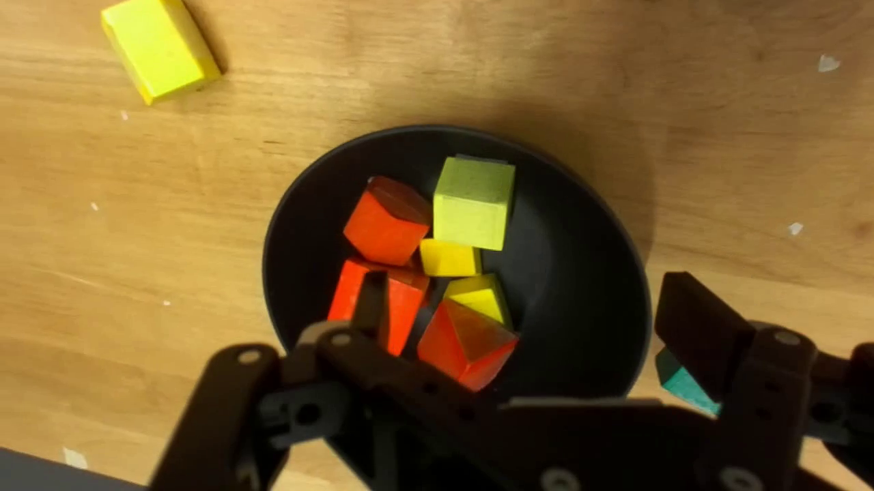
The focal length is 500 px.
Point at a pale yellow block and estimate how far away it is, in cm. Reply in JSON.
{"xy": [474, 205], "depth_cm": 21.9}
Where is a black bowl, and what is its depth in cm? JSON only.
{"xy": [587, 273], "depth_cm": 24.2}
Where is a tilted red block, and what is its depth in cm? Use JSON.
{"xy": [468, 344], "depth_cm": 24.1}
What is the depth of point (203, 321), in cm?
34.5
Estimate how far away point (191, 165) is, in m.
0.290
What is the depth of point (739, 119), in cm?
21.7
